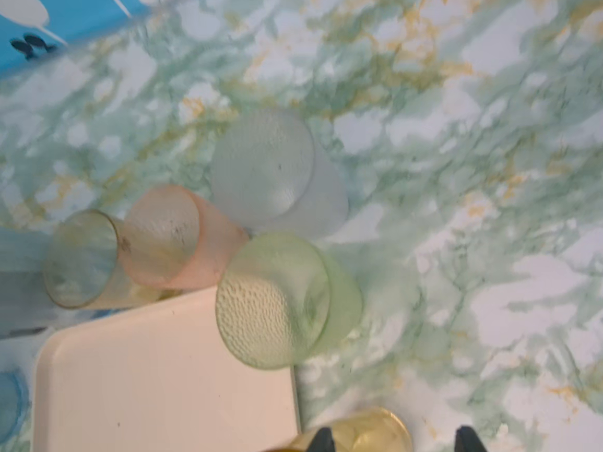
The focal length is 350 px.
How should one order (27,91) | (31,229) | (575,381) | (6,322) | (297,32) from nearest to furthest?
(575,381), (6,322), (297,32), (31,229), (27,91)

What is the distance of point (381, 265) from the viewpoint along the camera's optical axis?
0.290 m

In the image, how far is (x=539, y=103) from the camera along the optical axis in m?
0.259

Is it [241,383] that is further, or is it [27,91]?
[27,91]

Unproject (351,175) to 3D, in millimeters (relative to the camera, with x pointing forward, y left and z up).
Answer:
(324, -49, 44)

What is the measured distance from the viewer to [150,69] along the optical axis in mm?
473

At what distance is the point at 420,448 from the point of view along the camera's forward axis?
24.2 centimetres

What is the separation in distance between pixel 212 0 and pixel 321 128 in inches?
8.68

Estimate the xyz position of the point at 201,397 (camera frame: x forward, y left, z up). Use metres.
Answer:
(0.336, 0.083, -0.143)

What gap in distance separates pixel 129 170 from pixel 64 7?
0.241 m

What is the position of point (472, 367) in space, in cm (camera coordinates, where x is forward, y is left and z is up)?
(23.8, -12.8, -10.0)

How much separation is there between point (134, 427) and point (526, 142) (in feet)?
1.373

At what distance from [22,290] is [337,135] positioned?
274 millimetres

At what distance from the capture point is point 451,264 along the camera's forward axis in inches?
10.34

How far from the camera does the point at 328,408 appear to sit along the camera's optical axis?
0.282 m

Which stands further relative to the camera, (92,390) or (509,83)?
(92,390)

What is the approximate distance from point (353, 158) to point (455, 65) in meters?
0.122

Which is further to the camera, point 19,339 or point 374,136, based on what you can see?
point 19,339

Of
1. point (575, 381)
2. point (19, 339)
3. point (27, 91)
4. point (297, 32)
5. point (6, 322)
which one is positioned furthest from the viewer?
point (27, 91)

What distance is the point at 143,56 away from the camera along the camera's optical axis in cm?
48.2

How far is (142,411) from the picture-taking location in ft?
1.184

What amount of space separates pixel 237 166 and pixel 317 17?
220 mm

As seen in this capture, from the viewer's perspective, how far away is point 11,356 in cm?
45.6
